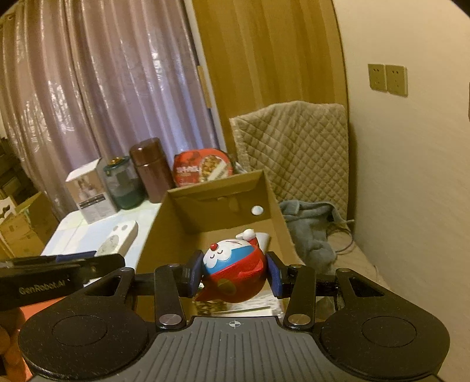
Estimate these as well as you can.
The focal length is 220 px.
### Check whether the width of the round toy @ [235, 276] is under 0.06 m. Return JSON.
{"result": true}

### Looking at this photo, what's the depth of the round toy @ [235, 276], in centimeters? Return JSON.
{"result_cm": 11.3}

